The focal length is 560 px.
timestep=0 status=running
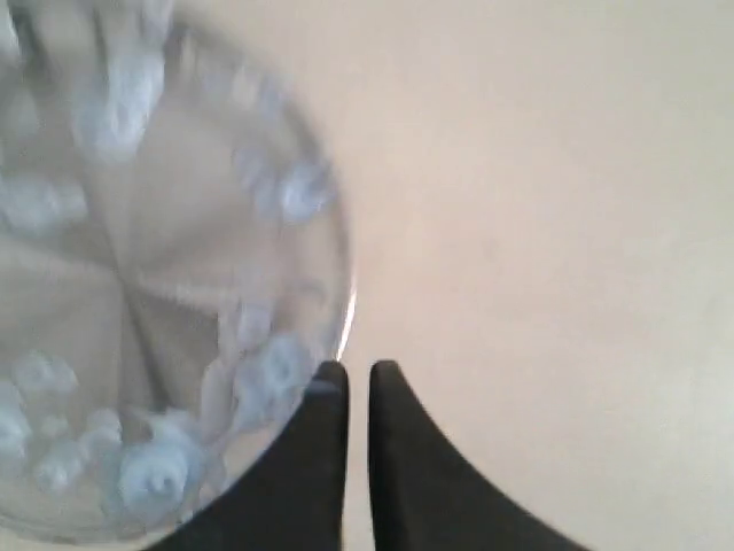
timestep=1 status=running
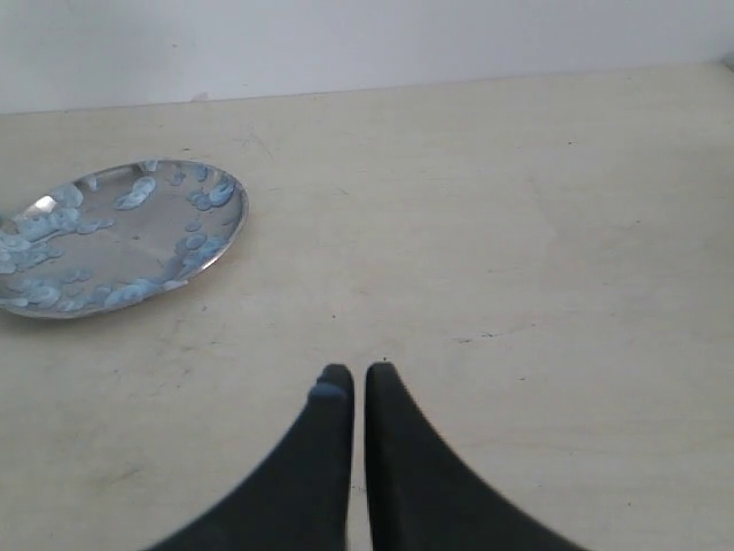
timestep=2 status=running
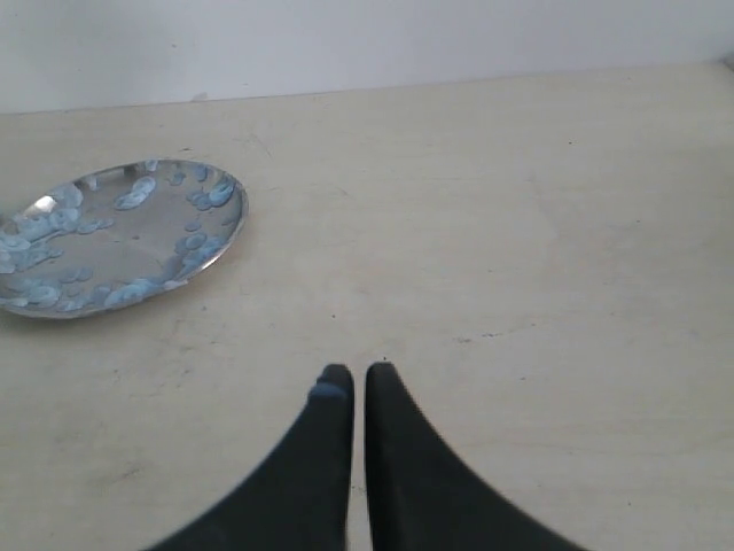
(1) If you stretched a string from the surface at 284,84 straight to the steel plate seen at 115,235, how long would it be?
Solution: The 3D distance between the surface at 284,84 and the steel plate seen at 115,235 comes to 288 millimeters.
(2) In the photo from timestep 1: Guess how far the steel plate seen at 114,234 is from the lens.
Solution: The steel plate seen at 114,234 sits 472 millimeters from the camera.
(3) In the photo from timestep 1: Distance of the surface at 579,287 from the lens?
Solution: The estimated depth of the surface at 579,287 from the camera is 371 millimeters.
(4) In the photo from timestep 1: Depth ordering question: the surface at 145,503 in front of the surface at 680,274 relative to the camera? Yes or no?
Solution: yes
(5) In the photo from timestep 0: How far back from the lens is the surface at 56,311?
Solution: The depth of the surface at 56,311 is 240 millimeters.
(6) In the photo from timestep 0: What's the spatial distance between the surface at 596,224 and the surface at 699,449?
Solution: The segment joining the surface at 596,224 and the surface at 699,449 has a length of 155 millimeters.
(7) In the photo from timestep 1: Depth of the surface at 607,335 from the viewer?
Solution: Seen from the camera, the surface at 607,335 lies at a depth of 337 millimeters.
